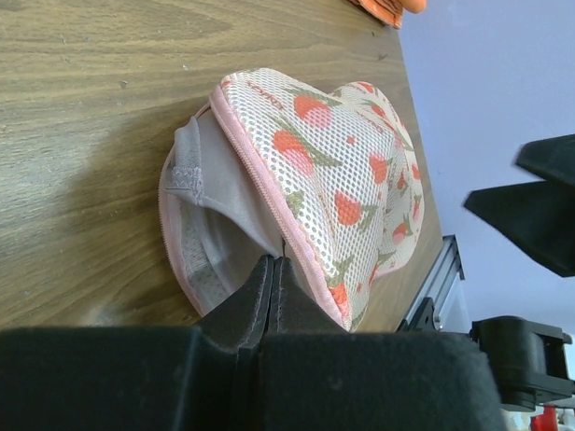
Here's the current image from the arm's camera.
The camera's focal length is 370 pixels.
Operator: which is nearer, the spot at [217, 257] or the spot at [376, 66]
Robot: spot at [217, 257]
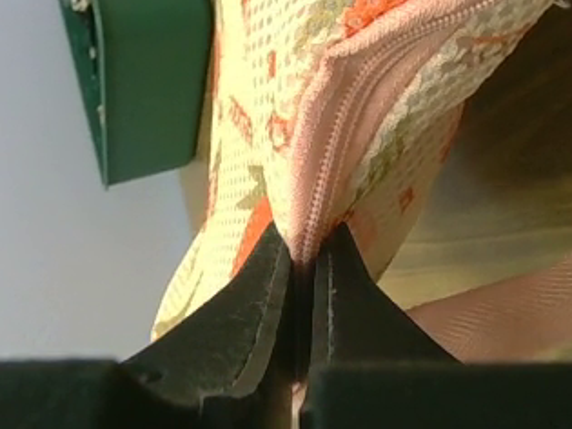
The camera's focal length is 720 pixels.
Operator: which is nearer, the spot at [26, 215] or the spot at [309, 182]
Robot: spot at [309, 182]
